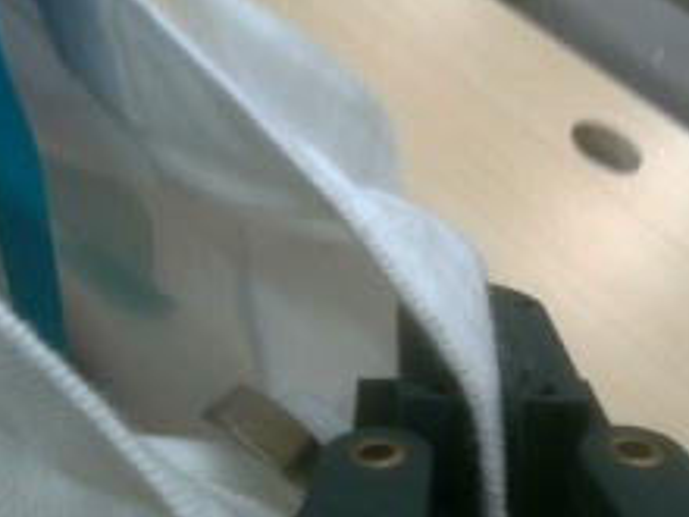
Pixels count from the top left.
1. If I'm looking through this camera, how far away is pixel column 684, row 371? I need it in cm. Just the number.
32.0
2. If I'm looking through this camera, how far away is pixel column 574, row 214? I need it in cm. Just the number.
37.8
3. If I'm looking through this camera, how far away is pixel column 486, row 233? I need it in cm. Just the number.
35.0
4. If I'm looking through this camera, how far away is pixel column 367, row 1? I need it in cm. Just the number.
47.0
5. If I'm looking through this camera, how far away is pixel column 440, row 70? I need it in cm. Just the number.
43.7
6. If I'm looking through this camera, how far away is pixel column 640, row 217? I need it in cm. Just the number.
39.1
